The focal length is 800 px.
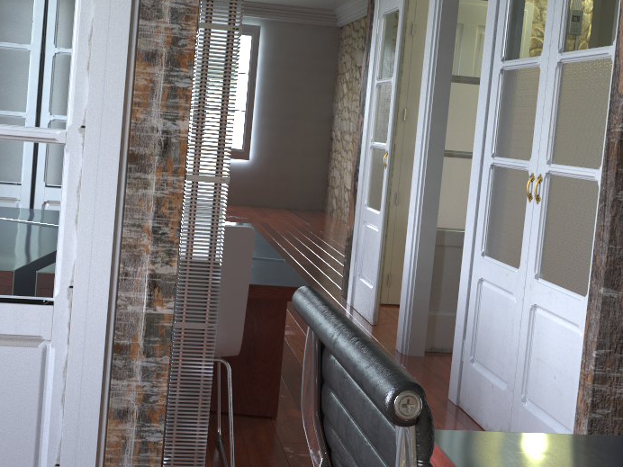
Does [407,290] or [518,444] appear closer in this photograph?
[518,444]

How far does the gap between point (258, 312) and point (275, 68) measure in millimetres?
8775

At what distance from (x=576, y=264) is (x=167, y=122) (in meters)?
1.66

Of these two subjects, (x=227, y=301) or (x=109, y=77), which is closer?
(x=109, y=77)

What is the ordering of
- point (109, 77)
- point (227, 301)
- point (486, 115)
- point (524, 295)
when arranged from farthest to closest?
point (486, 115) > point (524, 295) > point (227, 301) > point (109, 77)

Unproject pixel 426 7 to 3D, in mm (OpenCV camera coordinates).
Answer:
(823, -1617, 5661)

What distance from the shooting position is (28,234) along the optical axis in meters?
2.07

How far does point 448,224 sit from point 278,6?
7587 millimetres

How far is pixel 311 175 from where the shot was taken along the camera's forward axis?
12.1 metres

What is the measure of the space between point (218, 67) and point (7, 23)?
0.56 meters

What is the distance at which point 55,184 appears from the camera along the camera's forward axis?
6.77 feet

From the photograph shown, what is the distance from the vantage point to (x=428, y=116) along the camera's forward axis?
449 cm

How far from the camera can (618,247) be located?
7.47ft

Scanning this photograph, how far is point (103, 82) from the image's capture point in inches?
79.7

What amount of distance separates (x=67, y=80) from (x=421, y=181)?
111 inches

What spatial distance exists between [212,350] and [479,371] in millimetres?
1861

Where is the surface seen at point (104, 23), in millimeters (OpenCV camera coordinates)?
(-536, -543, 2003)

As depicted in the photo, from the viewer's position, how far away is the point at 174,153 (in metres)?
2.08

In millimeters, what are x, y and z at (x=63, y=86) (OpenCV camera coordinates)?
(-650, -383, 2030)

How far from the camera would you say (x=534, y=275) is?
3.23m

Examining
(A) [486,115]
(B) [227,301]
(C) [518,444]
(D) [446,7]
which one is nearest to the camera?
(C) [518,444]

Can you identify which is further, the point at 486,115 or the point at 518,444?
the point at 486,115

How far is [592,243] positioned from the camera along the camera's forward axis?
9.41ft
